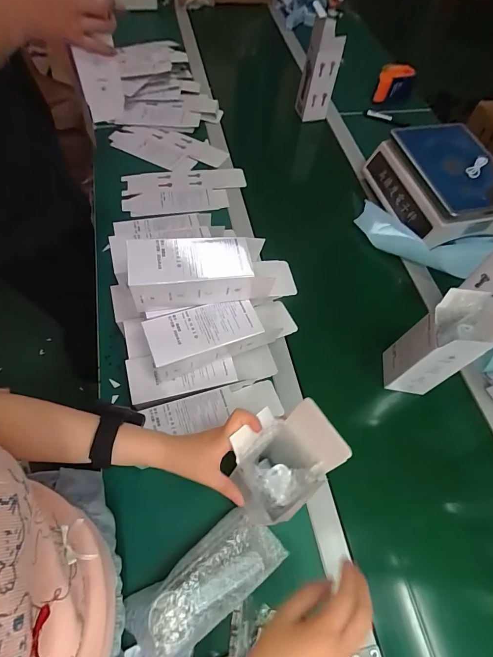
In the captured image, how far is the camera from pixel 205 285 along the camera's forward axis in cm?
45.8

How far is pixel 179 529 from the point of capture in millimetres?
511

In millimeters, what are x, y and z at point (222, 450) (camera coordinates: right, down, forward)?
(-28, 137, 377)

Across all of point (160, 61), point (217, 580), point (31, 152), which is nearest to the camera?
point (217, 580)

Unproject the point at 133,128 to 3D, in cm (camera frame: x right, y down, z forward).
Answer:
(-29.5, -51.2, 92.7)

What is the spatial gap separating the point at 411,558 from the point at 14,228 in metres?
1.10

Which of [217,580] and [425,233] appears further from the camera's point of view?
[425,233]

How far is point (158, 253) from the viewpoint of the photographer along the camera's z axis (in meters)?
0.46

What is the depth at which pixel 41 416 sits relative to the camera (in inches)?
14.61

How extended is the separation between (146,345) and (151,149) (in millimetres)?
602

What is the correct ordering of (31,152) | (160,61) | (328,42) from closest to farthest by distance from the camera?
(31,152)
(328,42)
(160,61)

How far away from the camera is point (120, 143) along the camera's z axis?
90.5 centimetres

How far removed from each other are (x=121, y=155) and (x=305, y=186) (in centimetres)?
53.5

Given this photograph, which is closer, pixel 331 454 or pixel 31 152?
pixel 331 454

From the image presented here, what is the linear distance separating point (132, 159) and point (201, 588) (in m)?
0.90

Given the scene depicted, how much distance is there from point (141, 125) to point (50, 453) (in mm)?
880

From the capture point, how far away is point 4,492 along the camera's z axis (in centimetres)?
20.4

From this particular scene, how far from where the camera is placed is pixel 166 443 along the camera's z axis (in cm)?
38.6

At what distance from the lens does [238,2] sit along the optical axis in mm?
1314

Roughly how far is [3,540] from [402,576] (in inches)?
32.54

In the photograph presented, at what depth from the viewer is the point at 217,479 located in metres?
0.37

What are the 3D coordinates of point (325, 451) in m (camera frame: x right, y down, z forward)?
(0.078, 0.124, 0.343)

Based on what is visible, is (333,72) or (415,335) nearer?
(415,335)
